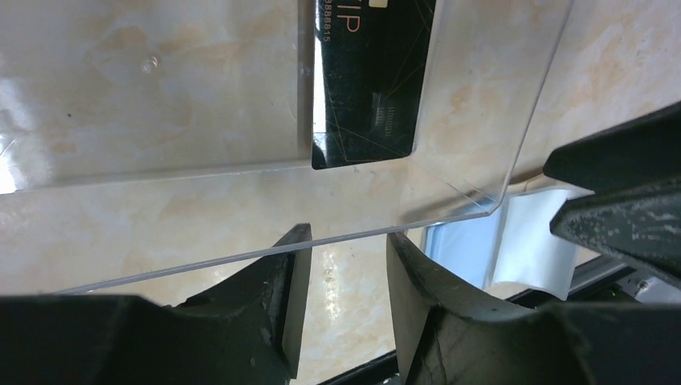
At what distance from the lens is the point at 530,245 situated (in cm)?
26.9

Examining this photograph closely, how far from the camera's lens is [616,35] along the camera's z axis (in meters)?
0.225

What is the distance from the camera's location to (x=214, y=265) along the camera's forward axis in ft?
0.579

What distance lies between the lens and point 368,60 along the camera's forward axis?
151 millimetres

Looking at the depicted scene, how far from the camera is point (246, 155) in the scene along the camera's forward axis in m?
0.157

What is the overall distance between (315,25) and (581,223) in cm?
11.9

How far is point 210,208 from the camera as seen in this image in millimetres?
161

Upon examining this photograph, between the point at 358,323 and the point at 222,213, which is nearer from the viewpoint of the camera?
the point at 222,213

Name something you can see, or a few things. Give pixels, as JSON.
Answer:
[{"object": "clear box", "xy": [161, 103]}]

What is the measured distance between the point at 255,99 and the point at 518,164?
0.189 metres

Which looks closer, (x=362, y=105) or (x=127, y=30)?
(x=127, y=30)

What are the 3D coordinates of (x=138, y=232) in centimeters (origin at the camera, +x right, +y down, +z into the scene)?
(-9.1, 1.7, 15.2)

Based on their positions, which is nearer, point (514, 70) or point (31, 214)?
point (31, 214)

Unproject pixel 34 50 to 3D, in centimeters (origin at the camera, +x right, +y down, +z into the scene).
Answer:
(-10.0, -4.6, 11.0)

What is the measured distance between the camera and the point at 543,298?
38.0 cm

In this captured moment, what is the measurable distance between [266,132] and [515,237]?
0.688 ft

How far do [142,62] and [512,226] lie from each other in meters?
0.252

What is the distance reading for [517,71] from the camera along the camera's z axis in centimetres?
20.3
